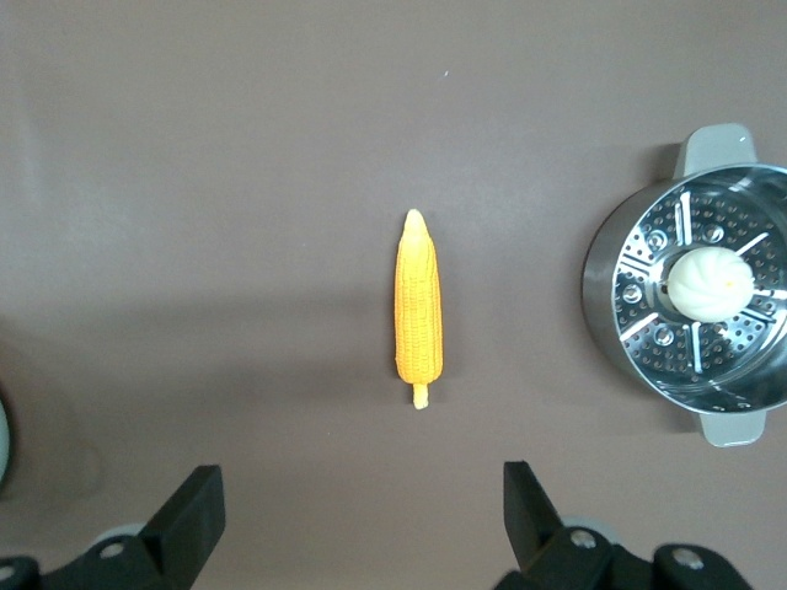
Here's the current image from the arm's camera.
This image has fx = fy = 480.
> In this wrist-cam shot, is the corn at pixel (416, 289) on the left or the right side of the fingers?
right
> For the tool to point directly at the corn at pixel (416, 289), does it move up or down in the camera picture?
up
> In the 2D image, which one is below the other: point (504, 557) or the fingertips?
point (504, 557)
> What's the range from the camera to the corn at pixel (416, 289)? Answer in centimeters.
47.6 cm
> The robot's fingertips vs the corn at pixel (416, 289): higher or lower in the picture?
lower
